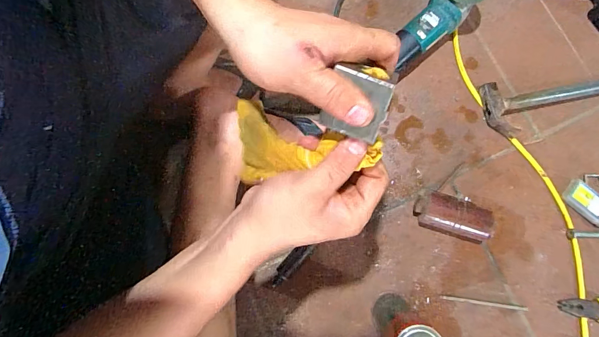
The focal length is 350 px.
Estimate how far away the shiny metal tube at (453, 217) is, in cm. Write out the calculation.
Endpoints: (414, 205), (494, 228)
True size: about 14.3 cm
Size in pixels = sqrt((494 - 414)^2 + (228 - 205)^2) = 83 px
Depth = focal length * true size / size in pixels = 350 * 14.3 / 83 = 60.3 cm
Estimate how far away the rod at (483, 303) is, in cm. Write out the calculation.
Endpoints: (440, 296), (527, 309)
True size: about 15.0 cm
Size in pixels = sqrt((527 - 440)^2 + (309 - 296)^2) = 88 px
Depth = focal length * true size / size in pixels = 350 * 15.0 / 88 = 59.7 cm
